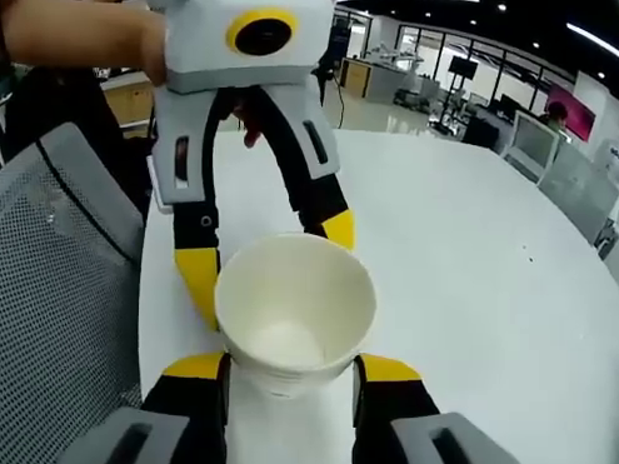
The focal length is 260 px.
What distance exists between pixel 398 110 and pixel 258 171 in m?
4.841

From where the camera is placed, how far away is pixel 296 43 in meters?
0.094

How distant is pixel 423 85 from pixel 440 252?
17.077 ft

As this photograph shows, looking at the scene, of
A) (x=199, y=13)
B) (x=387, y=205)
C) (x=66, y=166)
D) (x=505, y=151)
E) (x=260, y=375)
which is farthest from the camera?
(x=505, y=151)

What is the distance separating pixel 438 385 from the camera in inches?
7.65

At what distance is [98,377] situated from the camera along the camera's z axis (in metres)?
0.131

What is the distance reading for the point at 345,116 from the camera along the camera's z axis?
332.6cm

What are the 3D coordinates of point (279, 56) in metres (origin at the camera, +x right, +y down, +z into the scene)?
(-0.012, -0.081, 0.102)

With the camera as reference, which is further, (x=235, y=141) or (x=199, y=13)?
(x=235, y=141)

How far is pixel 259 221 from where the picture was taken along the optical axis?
0.324 m

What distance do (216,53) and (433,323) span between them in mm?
291

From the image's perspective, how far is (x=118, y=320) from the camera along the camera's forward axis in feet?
0.604

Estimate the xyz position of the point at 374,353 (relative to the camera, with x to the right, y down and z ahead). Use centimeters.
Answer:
(6.0, 10.9, 21.6)

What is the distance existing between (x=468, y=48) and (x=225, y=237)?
19.695 ft

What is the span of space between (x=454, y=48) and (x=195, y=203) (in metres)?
6.160

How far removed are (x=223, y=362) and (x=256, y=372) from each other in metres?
0.015

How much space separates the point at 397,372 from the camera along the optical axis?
8.6 cm

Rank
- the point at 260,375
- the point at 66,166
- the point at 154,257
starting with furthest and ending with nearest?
the point at 154,257
the point at 66,166
the point at 260,375

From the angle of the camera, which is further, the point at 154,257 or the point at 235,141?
the point at 235,141

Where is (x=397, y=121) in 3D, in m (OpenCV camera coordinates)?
(1.368, -1.680, 3.652)

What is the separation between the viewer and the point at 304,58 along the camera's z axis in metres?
0.107

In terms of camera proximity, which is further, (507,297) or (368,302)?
(507,297)

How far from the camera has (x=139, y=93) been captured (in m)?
1.340
